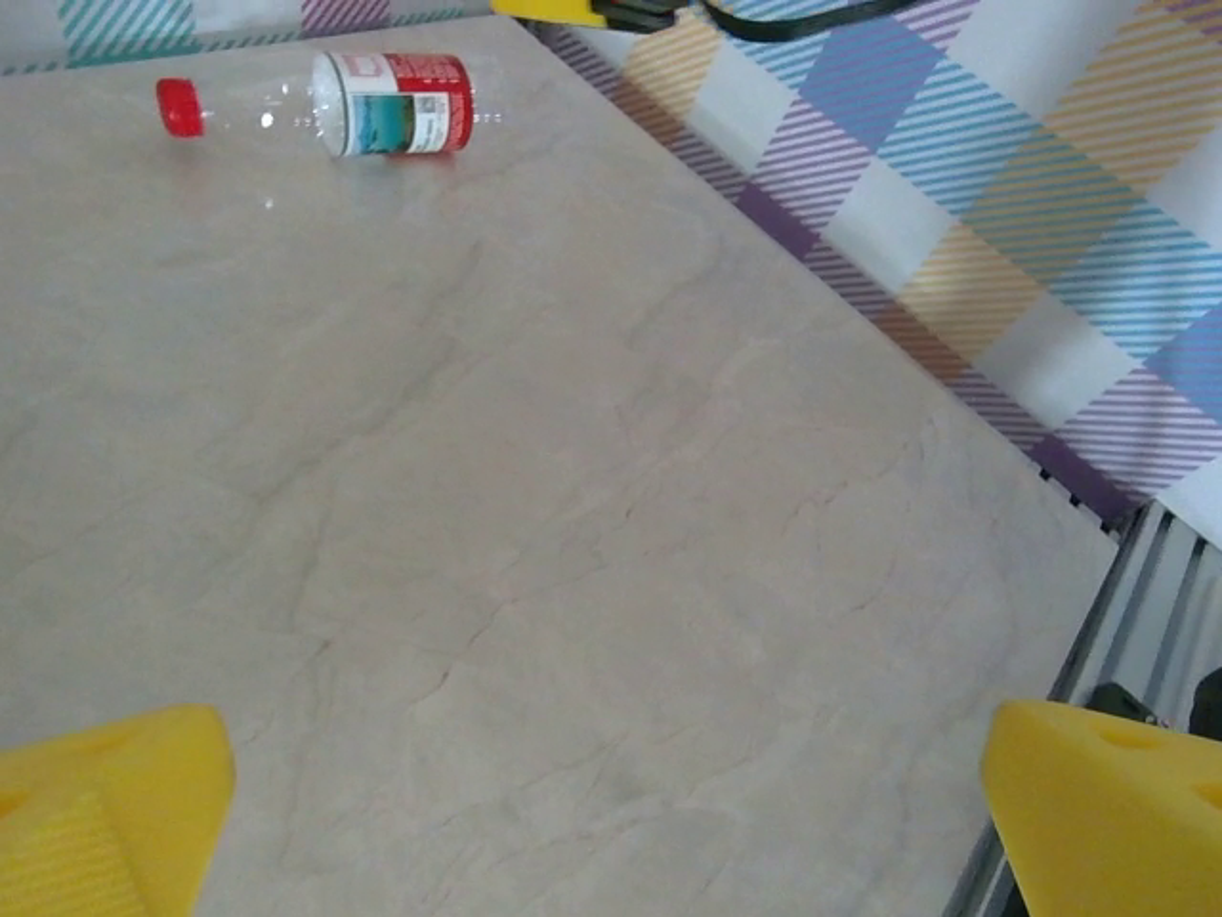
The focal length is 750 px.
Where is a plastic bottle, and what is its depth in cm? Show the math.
Pixel: (363, 104)
Edge pixels: (329, 54), (329, 151)
Size in pixels = 151 - 54 = 97 px
Physical size ≈ 6.0 cm
Depth = focal length * physical size / size in pixels = 750 * 6.0 / 97 = 46.4 cm
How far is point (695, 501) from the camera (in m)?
0.444
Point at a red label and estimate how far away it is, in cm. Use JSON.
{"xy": [417, 71], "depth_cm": 49.5}
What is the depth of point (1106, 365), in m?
0.579
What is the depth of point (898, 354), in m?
0.600
